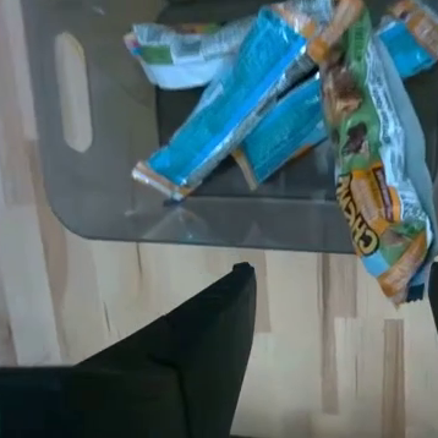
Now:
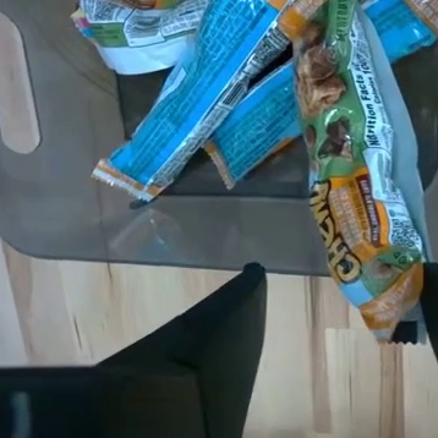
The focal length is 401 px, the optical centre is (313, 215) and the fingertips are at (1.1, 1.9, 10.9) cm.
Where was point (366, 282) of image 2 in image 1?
[383, 252]
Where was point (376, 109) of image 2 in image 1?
[389, 115]
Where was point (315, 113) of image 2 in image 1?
[338, 119]
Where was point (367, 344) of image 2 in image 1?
[372, 330]
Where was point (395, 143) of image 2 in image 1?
[406, 142]
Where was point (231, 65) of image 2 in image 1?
[266, 81]
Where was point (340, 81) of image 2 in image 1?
[359, 94]
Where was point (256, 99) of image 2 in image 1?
[281, 111]
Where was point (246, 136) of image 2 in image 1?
[271, 142]
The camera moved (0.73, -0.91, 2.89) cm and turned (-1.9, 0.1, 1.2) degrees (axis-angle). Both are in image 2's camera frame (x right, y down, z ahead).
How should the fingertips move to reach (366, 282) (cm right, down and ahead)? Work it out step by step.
In image 1: (383, 252)
Lens distortion: small
Corrected for the turn = (383, 252) rotated by (1.9, -0.1, -1.2) degrees = (383, 237)
Parallax in y = 237 − 282 = -45 px
Pixels from centre = 237 − 215 = 22 px
Depth = (focal length × move down − pixels from centre × move ahead) / parallax = (401 × (-0.91) − 22 × 2.89) / (-45) = (-364.91 − 63.58) / (-45) = -428.49 / (-45) = 9.5 cm
Right of the camera = (x − centre x) × depth / focal length = (366 − 313) × 9.5 / 401 = 1.3 cm
Down from the camera = (y − centre y) × depth / focal length = (282 − 215) × 9.5 / 401 = 1.6 cm
Offset = (right, down, depth) − fingertips = (1.3, 1.6, 9.5) − (1.1, 1.9, 10.9) = (0.2, -0.3, -1.4) cm
Would the fingertips close on that exact spot? yes
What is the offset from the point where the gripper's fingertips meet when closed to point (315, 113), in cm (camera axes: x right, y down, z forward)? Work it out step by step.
In image 1: (338, 119)
Lens distortion: small
Corrected for the turn = (338, 119) rotated by (1.9, -0.1, -1.2) degrees = (335, 104)
Parallax in x = 335 − 315 = 20 px
Pixels from centre = 335 − 313 = 22 px
Depth = (focal length × move right − pixels from centre × move ahead) / parallax = (401 × 0.73 − 22 × 2.89) / 20 = (292.73 − 63.58) / 20 = 229.15 / 20 = 11.5 cm
Right of the camera = (x − centre x) × depth / focal length = (315 − 313) × 11.5 / 401 = 0.1 cm
Down from the camera = (y − centre y) × depth / focal length = (113 − 215) × 11.5 / 401 = -2.9 cm
Offset = (right, down, depth) − fingertips = (0.1, -2.9, 11.5) − (1.1, 1.9, 10.9) = (-1.0, -4.8, 0.6) cm
Would the fingertips close on that exact spot? no
